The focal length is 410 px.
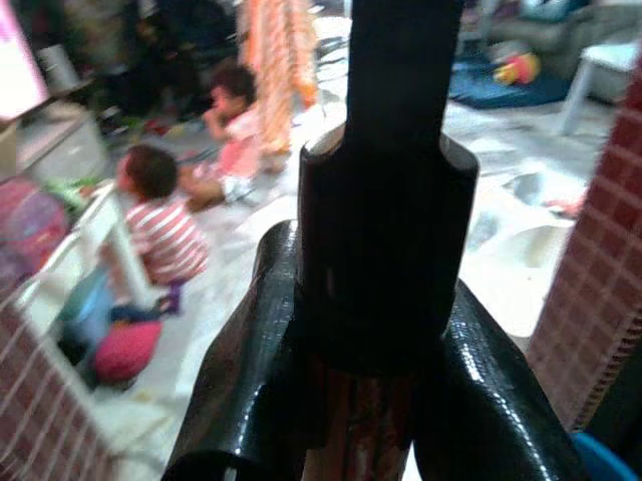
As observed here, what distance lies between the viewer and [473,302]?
0.07 metres

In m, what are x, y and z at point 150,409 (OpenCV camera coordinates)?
(-0.389, 0.385, 0.926)

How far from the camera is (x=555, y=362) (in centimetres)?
73.8

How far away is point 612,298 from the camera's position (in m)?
0.59

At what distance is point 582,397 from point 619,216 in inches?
12.47

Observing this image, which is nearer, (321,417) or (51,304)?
(321,417)

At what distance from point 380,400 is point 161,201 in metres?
1.19

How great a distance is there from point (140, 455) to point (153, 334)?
0.30 meters

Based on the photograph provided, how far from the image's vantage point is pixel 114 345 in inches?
39.08

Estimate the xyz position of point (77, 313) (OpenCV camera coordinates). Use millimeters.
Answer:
(-572, 172, 954)

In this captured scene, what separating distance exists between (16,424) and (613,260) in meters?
0.86

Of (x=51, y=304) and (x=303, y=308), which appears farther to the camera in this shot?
(x=51, y=304)

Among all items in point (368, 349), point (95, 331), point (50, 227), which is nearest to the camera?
point (368, 349)

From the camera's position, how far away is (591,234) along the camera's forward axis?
24.21 inches

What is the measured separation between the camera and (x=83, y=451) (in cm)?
72.0

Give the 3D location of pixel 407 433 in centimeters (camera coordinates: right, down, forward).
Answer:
(1.5, 3.3, 7.0)

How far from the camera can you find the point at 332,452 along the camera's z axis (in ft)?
0.24

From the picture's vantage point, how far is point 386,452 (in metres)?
0.07

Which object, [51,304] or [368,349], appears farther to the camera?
[51,304]

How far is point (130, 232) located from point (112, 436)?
49.7cm

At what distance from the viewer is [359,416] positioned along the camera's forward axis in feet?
0.22

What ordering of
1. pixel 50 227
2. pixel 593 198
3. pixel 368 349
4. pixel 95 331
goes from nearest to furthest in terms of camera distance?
pixel 368 349, pixel 593 198, pixel 50 227, pixel 95 331

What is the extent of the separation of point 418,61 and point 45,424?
77.4 centimetres
